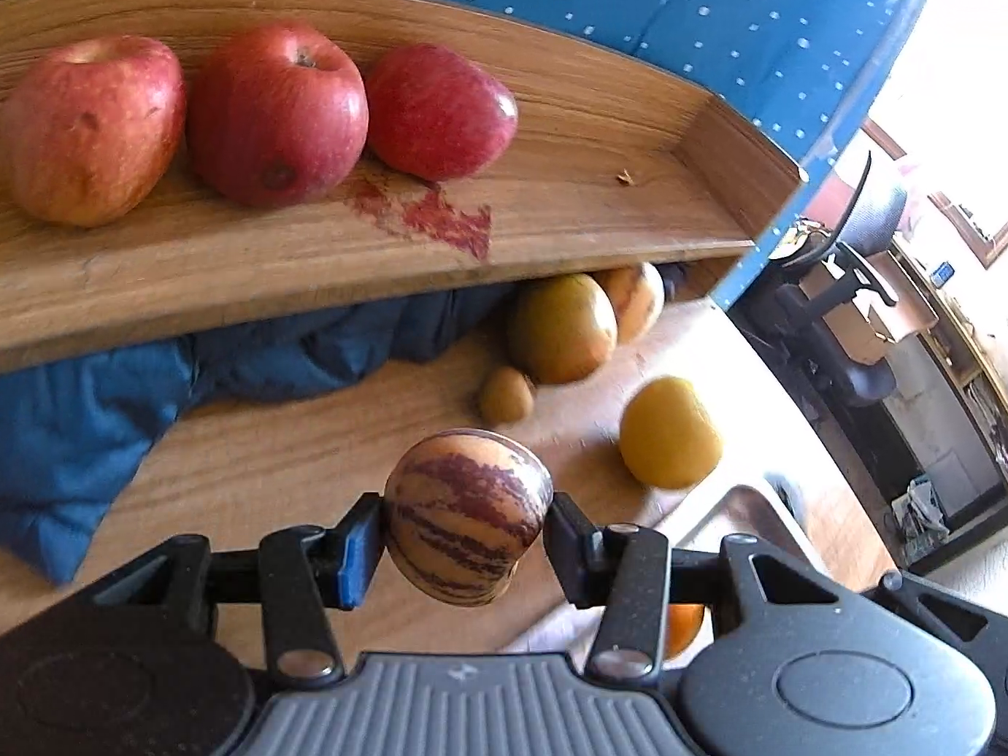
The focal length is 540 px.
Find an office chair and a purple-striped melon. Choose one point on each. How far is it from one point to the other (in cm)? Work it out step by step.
Office chair: at (847, 286), depth ≈ 118.1 cm
Purple-striped melon: at (466, 516), depth ≈ 12.4 cm
Offset across the image ≈ 106.6 cm
Depth offset = 118.1 - 12.4 = 105.7 cm
Total distance = sqrt(offset across the image^2 + depth offset^2) = sqrt(106.6^2 + 105.7^2) = 150.1 cm
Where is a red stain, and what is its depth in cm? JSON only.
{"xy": [439, 217], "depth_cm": 22.2}
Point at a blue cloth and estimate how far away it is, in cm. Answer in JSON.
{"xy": [44, 425], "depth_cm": 13.1}
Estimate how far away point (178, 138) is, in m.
0.147
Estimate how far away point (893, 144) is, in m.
1.578
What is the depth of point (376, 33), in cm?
20.5
